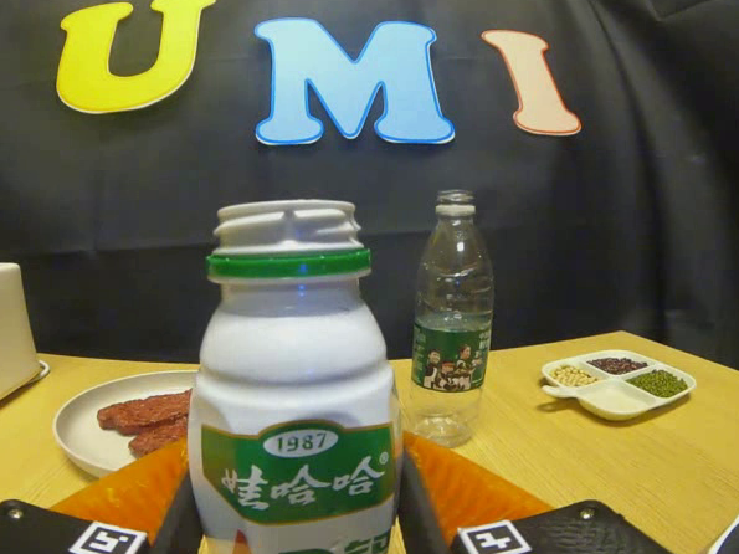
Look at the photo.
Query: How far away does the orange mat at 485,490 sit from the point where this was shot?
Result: 95 millimetres
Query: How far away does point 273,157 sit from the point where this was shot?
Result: 613 millimetres
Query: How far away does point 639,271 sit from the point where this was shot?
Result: 757 millimetres
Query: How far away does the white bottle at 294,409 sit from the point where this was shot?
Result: 83 millimetres
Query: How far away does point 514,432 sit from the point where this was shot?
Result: 308 millimetres
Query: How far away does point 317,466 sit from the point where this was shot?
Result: 84 millimetres
